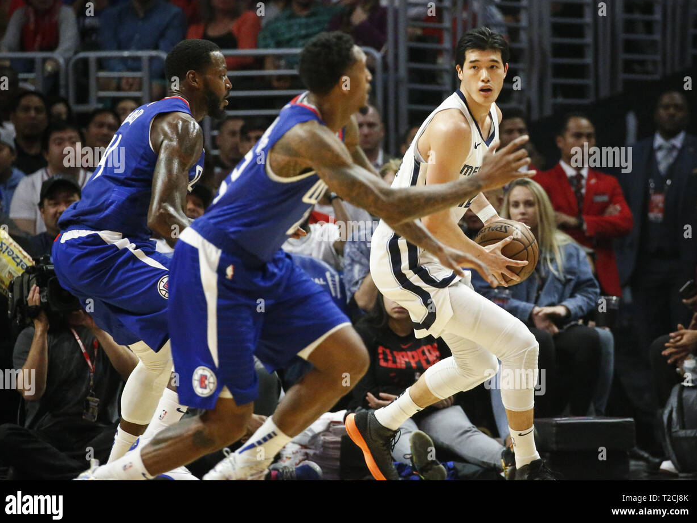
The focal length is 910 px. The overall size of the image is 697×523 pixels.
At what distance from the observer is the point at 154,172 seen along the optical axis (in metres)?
4.15

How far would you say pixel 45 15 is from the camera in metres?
8.86

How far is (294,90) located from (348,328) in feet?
16.3

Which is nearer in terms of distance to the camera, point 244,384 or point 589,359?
point 244,384

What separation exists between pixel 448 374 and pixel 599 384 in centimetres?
202

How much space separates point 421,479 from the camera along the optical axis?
5.09 meters

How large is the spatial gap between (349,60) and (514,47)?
5.93 metres

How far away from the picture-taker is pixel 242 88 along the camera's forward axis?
8.56m

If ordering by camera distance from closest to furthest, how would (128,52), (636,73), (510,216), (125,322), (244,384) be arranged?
(244,384)
(125,322)
(510,216)
(128,52)
(636,73)

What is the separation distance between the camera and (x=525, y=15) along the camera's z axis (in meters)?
9.14

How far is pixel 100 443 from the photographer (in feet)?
17.4

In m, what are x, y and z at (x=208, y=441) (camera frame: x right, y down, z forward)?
(-0.54, 0.70, 3.52)

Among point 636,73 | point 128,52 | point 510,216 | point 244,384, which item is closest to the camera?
point 244,384

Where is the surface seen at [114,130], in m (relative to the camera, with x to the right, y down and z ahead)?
(-1.88, -1.05, 7.31)

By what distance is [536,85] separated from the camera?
899cm

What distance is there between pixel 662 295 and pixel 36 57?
573 centimetres

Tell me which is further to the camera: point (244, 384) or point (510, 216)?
point (510, 216)

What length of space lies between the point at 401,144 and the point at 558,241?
2.01 metres

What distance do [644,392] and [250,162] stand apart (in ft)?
16.0

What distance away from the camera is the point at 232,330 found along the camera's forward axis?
3.52 meters

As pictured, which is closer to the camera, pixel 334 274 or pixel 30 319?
pixel 30 319

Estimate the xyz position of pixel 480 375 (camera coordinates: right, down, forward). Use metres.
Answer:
(0.67, 0.58, 4.65)

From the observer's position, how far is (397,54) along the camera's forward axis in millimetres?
8495
